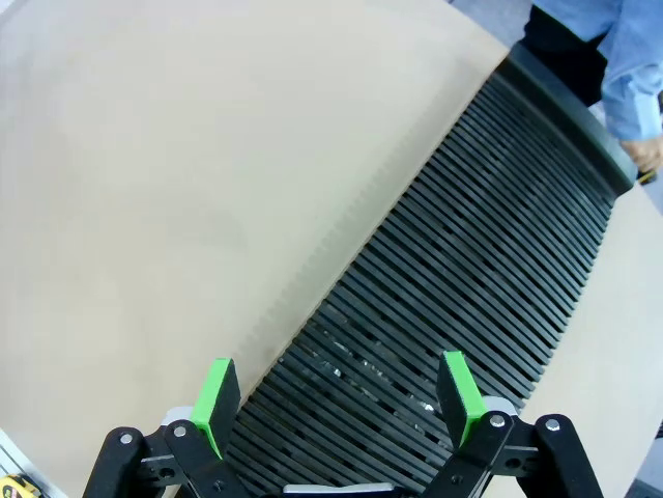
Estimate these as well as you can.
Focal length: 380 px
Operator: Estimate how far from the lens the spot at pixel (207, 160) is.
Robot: That's 26.4 centimetres.
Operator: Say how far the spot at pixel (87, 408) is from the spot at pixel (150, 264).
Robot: It comes to 12.3 centimetres.
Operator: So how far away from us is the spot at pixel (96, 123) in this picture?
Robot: The depth is 25.3 centimetres.
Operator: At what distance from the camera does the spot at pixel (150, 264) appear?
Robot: The depth is 24.6 centimetres.
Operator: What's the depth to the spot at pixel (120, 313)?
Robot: That's 23.7 centimetres.
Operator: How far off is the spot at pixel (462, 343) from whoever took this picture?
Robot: Its depth is about 24.7 centimetres.
